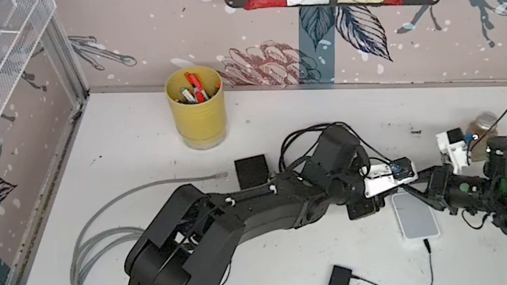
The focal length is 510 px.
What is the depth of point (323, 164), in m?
0.776
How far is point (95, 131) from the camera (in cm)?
116.3
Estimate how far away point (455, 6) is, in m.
1.108
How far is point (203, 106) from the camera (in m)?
1.007
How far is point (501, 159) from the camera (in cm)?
79.5
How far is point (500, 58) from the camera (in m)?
1.224
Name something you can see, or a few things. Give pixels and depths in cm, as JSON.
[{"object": "yellow pen cup", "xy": [198, 104], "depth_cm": 100.4}]
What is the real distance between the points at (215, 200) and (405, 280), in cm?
48.3
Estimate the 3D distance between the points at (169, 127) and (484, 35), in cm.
74.9
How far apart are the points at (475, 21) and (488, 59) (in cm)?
12.7
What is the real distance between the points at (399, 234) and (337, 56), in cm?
46.4
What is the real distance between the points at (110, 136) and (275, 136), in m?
0.374
